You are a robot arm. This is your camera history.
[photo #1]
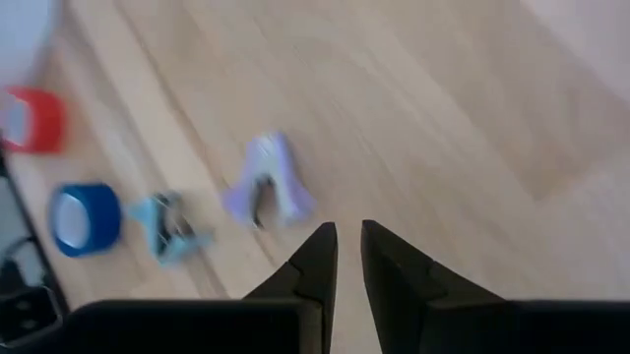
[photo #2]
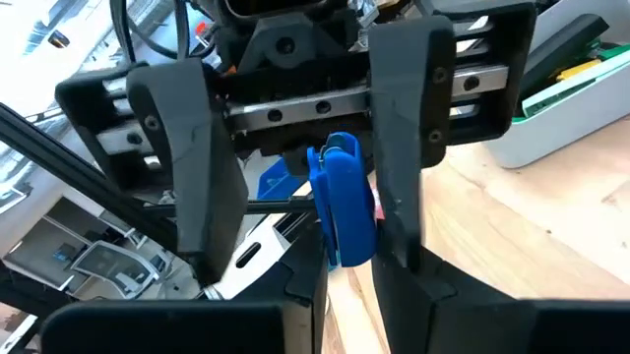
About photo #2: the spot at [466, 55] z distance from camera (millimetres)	132
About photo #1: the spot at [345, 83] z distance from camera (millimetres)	180
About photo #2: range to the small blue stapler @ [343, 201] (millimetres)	86
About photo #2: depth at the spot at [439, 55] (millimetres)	109
